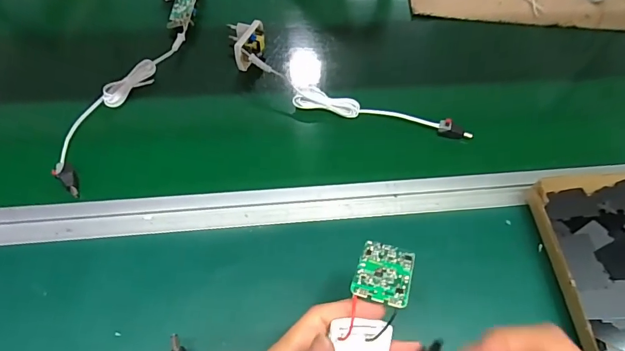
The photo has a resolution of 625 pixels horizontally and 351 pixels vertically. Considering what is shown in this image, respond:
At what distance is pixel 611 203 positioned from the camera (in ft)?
1.349

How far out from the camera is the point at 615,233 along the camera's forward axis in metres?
0.387

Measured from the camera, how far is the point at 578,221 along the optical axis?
1.297 ft

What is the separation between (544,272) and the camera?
15.19 inches

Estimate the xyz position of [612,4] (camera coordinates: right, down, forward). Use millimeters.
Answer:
(460, -261, 625)

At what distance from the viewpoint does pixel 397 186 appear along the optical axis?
0.432 m

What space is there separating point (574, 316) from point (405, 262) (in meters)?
0.190

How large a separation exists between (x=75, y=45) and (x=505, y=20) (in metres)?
0.832

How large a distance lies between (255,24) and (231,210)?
255mm

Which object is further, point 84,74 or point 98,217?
point 84,74

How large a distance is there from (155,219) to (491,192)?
341 mm

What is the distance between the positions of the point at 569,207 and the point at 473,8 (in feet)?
1.187

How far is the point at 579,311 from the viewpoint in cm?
34.2

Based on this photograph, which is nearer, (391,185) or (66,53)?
(391,185)

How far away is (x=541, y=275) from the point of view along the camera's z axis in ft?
1.263

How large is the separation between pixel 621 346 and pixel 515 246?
111mm

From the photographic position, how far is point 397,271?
26.6 cm

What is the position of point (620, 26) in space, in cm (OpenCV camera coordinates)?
(45.5, -22.1, 60.4)

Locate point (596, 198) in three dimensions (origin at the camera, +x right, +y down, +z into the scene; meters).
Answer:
(0.290, 0.024, 0.418)

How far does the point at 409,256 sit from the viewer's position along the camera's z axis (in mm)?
281

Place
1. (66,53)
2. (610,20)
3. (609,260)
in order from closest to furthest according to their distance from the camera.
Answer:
1. (609,260)
2. (610,20)
3. (66,53)

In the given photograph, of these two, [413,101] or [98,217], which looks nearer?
[98,217]

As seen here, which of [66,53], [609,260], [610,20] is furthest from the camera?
[66,53]
